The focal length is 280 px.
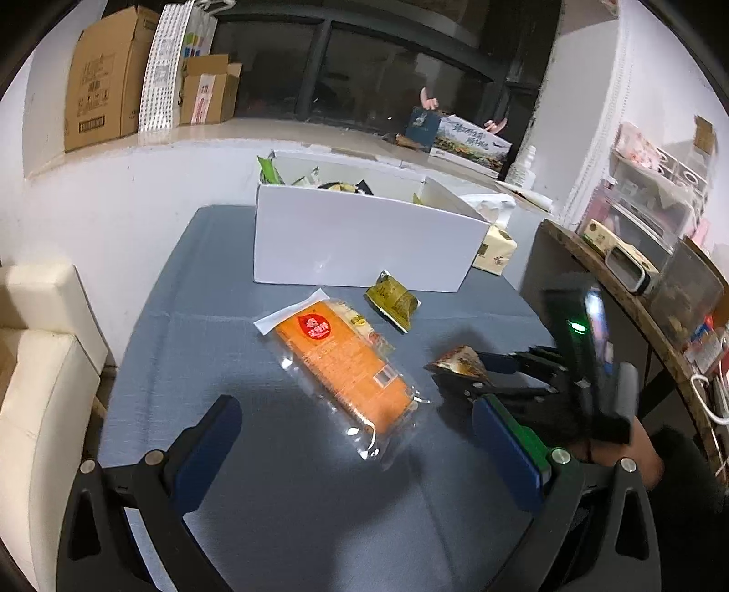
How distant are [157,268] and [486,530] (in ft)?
2.28

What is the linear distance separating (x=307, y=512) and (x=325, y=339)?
136 mm

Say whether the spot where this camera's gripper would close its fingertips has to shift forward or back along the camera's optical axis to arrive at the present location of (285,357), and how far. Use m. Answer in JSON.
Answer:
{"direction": "forward", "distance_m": 0.087}

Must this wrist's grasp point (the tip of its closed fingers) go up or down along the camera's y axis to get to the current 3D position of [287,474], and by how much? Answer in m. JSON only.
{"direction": "down", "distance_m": 0.076}

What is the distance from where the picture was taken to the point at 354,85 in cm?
74.9

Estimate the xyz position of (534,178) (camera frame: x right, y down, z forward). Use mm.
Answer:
(578, -450, 709)

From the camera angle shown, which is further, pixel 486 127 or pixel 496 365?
pixel 486 127

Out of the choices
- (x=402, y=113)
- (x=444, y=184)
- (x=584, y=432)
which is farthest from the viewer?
(x=402, y=113)

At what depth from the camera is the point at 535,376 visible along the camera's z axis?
223 mm

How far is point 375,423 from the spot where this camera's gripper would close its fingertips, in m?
0.09

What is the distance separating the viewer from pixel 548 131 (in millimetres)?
610

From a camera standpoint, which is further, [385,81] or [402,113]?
[402,113]

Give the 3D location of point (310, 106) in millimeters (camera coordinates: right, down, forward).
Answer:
(-172, -730, 771)

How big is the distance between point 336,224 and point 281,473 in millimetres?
237

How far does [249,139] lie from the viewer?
0.39 meters

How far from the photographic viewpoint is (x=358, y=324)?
0.900 feet

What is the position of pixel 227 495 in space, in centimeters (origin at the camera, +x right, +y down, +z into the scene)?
(-8.8, 12.0, 14.4)

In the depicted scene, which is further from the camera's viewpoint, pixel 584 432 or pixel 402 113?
pixel 402 113

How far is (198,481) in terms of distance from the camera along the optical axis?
6.5 cm

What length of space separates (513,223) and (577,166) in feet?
1.05

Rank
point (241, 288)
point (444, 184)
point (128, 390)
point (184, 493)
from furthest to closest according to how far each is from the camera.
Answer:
1. point (444, 184)
2. point (241, 288)
3. point (128, 390)
4. point (184, 493)

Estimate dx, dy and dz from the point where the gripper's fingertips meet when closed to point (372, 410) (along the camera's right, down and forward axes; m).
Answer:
(0.010, 0.038, 0.076)

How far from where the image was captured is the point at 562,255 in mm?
751

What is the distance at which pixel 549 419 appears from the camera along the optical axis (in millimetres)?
144

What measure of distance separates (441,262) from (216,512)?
358 millimetres

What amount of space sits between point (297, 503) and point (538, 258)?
2.942ft

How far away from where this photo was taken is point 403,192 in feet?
1.56
